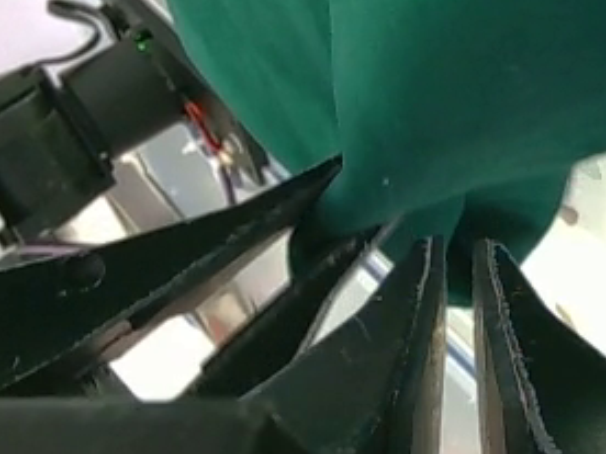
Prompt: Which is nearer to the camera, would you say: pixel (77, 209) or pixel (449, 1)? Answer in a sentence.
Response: I'd say pixel (449, 1).

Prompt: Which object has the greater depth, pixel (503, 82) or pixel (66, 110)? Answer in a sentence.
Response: Pixel (66, 110) is further.

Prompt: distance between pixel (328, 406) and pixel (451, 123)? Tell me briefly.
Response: roughly 3.6 inches

